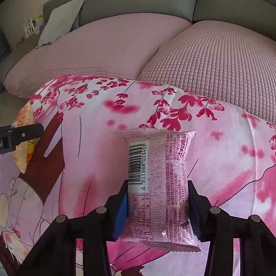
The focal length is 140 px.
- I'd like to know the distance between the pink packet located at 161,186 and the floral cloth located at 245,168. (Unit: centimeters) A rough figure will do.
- My estimate is 9 cm.
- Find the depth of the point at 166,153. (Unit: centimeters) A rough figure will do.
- Looks like 10 cm.
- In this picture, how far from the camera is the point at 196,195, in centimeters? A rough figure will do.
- It's roughly 8 cm from the lens.
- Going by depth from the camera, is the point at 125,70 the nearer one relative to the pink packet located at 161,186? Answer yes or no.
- no
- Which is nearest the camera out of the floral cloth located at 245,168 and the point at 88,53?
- The floral cloth located at 245,168.
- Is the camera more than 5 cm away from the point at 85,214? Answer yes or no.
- yes
